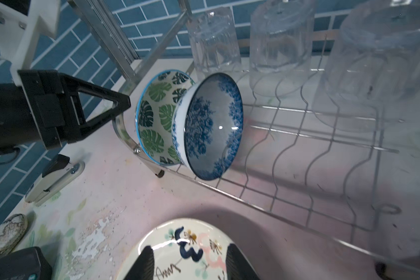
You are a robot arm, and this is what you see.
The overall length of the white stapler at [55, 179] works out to 14.1 cm.
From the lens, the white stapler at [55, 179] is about 41.3 cm away.
